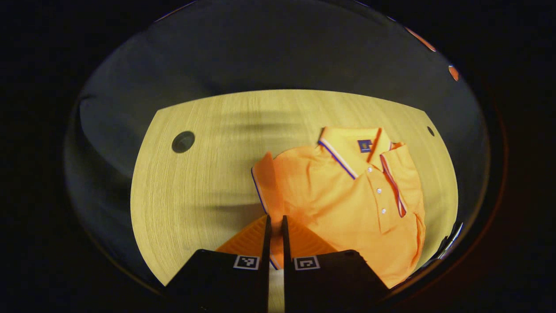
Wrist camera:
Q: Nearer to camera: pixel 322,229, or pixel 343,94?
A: pixel 322,229
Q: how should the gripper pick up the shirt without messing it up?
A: Pinch a fold of the fabric gently and lift slowly so it doesn't snag or bunch up.
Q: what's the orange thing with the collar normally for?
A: It's a shirt, worn on the upper body.
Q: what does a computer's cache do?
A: It keeps recently or often used data close at hand so it can be fetched faster.
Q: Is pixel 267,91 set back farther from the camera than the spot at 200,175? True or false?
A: true
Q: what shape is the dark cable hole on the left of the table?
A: Round
